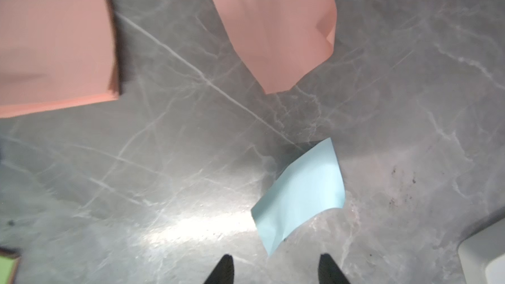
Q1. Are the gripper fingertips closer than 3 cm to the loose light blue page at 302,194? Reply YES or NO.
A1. NO

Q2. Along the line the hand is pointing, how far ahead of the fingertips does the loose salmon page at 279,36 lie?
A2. 0.072 m

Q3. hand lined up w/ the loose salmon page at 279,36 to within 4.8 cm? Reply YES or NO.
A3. NO

